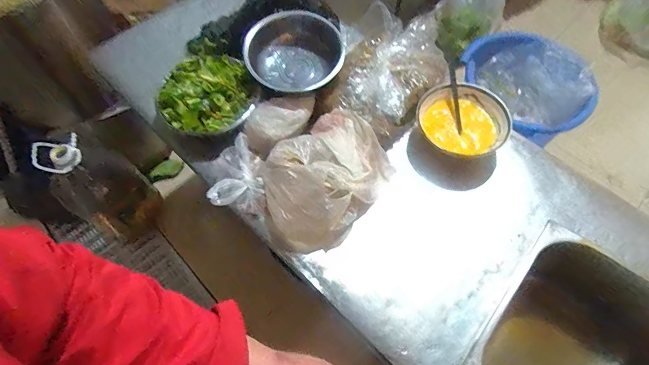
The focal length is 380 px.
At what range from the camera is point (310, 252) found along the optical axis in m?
0.779

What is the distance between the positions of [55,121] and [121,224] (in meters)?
0.467

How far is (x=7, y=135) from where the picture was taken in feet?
4.290

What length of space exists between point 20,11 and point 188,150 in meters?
0.784

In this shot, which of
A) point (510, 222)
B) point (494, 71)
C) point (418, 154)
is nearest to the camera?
point (510, 222)

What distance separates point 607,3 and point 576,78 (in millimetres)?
1251

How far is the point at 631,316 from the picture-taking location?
632mm

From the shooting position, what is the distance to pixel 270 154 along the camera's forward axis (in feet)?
2.669

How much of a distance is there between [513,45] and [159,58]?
1317 millimetres

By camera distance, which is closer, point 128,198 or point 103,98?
point 103,98

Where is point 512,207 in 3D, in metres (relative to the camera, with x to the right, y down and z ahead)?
(0.394, 0.051, 0.799)

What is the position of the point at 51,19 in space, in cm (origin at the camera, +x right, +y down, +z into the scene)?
(-74.8, -44.8, 104.4)

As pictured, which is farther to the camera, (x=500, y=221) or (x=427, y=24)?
(x=427, y=24)

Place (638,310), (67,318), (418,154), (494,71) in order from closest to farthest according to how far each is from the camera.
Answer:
(67,318) < (638,310) < (418,154) < (494,71)

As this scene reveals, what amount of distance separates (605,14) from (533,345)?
2.244m

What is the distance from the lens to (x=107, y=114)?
1346 millimetres

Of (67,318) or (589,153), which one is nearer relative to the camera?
(67,318)

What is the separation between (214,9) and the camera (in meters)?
1.163

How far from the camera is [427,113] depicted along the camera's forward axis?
86.6 centimetres

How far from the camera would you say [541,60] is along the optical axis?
4.641 ft

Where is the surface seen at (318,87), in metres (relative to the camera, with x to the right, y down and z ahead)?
(-0.014, -0.208, 0.835)

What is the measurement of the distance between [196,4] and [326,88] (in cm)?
64.3

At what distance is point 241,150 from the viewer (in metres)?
0.836
